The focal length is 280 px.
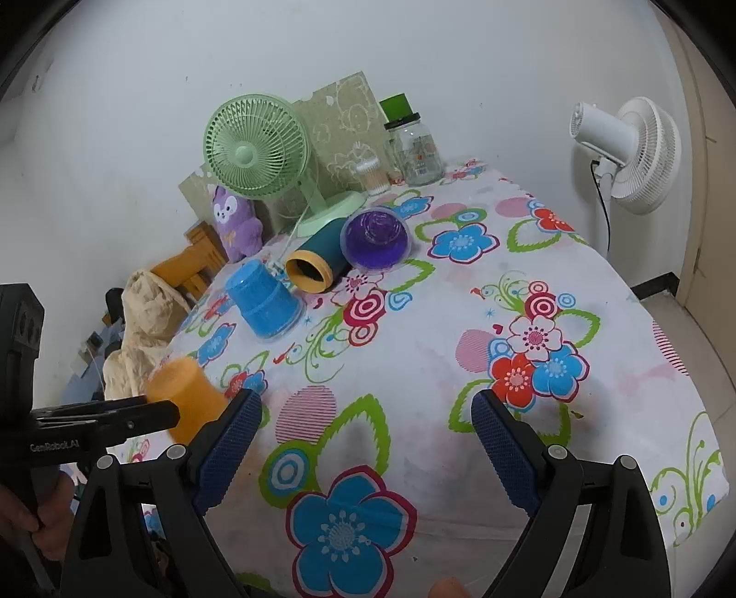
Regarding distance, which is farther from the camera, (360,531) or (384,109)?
(384,109)

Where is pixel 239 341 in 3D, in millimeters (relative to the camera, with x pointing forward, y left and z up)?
(356, 171, -36)

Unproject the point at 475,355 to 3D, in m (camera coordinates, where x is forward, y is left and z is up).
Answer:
(0.187, -0.077, -0.028)

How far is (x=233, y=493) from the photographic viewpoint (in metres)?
0.176

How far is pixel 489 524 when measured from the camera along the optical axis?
0.103 m

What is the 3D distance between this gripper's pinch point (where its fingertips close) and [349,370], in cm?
10.2

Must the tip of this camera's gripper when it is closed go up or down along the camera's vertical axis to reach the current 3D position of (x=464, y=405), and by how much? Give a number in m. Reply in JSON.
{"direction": "down", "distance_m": 0.020}

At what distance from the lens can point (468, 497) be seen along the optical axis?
0.119 m

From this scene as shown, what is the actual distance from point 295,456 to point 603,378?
0.217 m

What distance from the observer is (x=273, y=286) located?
300 mm

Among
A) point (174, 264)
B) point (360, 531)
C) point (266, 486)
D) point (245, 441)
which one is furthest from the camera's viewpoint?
point (174, 264)

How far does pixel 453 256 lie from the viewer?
0.932 feet

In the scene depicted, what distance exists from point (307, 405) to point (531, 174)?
0.729 metres

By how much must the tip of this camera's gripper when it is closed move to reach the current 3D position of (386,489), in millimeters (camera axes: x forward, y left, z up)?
(13, -11, -66)

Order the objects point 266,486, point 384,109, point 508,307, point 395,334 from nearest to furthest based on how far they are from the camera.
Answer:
1. point 266,486
2. point 508,307
3. point 395,334
4. point 384,109

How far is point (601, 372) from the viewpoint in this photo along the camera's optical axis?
127mm

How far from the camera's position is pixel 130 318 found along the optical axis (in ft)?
2.265

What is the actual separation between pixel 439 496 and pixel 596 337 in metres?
0.144

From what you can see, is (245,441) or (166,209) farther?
(166,209)

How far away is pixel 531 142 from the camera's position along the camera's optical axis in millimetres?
514

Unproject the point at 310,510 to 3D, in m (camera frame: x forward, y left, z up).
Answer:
(0.148, 0.036, -0.126)

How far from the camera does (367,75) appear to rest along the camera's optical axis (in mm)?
464

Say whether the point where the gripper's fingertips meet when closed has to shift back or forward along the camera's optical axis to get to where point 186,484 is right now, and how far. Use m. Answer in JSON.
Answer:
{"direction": "back", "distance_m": 0.071}

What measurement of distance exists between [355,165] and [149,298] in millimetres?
760

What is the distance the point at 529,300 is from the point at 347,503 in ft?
0.645

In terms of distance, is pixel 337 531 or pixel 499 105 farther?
pixel 499 105

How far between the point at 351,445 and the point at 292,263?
24.6cm
